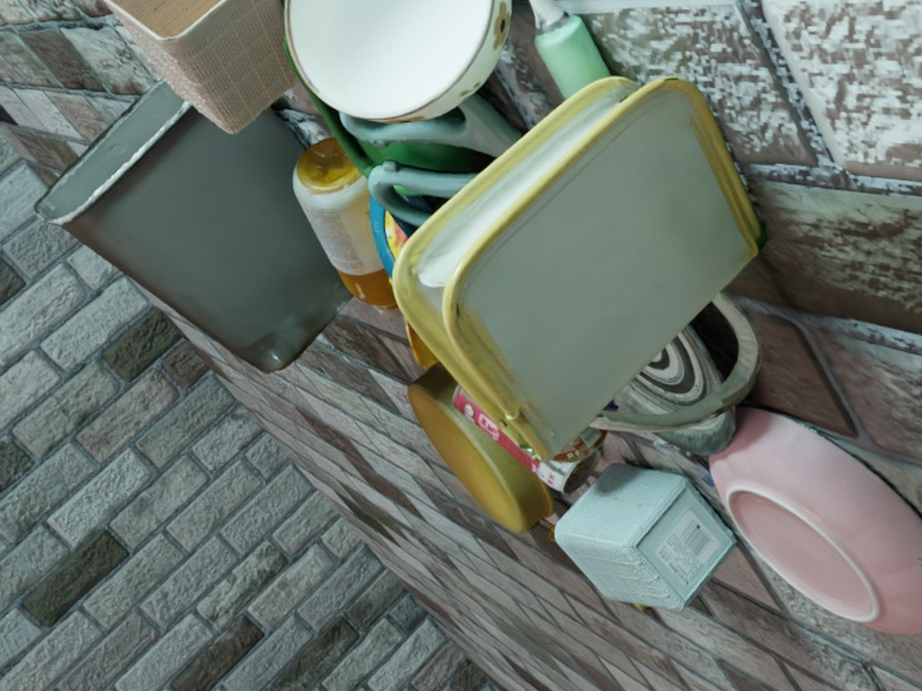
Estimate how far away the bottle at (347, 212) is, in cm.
100.6
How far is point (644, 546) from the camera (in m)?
0.97
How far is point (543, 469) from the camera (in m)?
1.08
